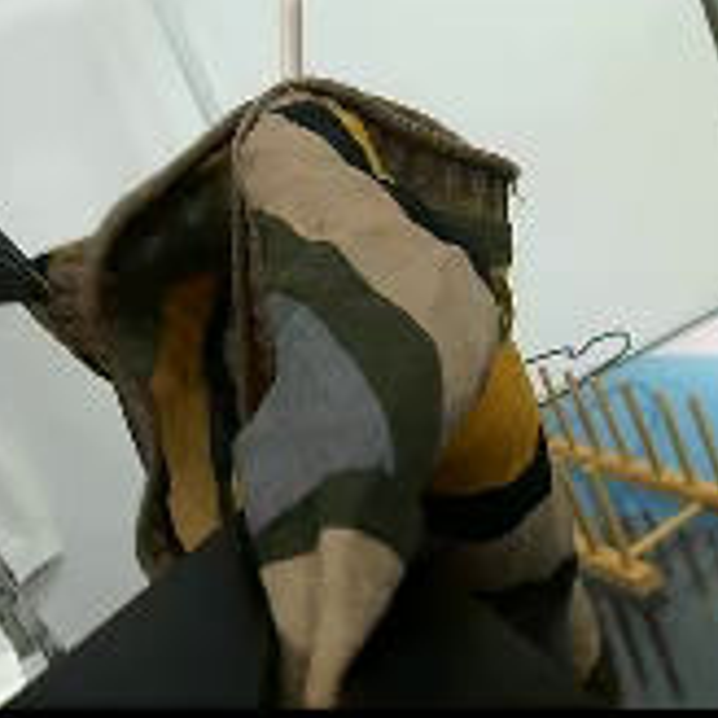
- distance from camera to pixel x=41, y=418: 1.42 metres.
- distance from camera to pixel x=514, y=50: 1.33 metres.
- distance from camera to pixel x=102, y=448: 1.44 metres.
